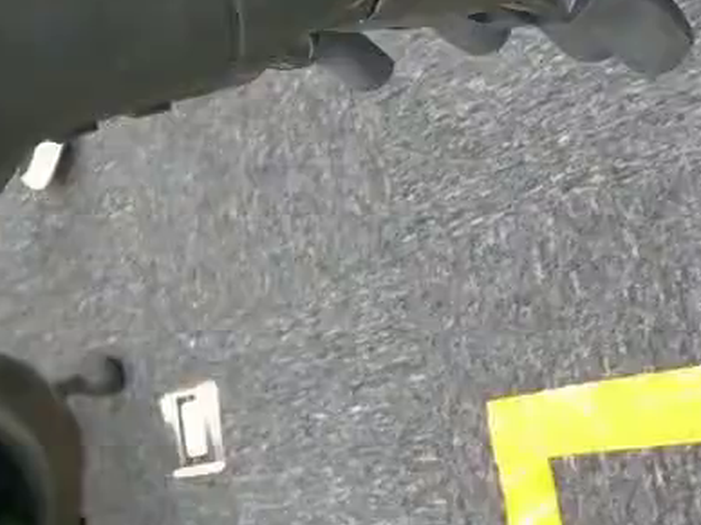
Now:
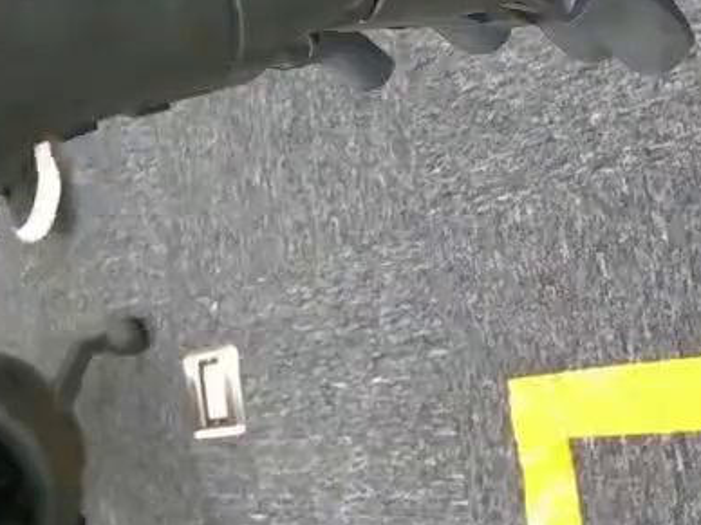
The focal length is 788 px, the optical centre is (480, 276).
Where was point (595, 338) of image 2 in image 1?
[571, 356]
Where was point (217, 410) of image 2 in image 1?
[196, 447]
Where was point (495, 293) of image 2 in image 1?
[472, 316]
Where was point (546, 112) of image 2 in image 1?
[516, 136]
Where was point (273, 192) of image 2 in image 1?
[249, 225]
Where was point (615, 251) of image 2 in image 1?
[587, 269]
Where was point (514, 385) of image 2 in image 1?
[492, 407]
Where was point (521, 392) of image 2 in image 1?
[499, 413]
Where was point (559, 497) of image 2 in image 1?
[540, 518]
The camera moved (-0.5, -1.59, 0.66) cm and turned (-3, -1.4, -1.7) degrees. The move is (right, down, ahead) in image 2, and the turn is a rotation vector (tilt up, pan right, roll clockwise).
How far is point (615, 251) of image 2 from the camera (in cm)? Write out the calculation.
Same point in image 1: (587, 269)
Lens distortion: small
Without the rotation = (587, 269) rotated by (3, 1.4, 1.7) degrees = (608, 231)
Disparity in y = 231 - 251 = -20 px
Pixels from centre = 231 - 276 = -45 px
Depth = (focal length * move down - pixels from centre * move ahead) / disparity = (788 * (-1.59) - (-45) * 0.66) / (-20) = (-1252.92 - (-29.7)) / (-20) = -1223.22 / (-20) = 61.2 cm
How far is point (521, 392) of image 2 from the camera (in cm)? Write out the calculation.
Same point in image 1: (499, 413)
Lens distortion: small
Without the rotation = (499, 413) rotated by (3, 1.4, 1.7) degrees = (515, 372)
Disparity in y = 372 - 392 = -20 px
Pixels from centre = 372 - 276 = 96 px
Depth = (focal length * move down - pixels from centre * move ahead) / disparity = (788 * (-1.59) - 96 * 0.66) / (-20) = (-1252.92 - 63.36) / (-20) = -1316.28 / (-20) = 65.8 cm
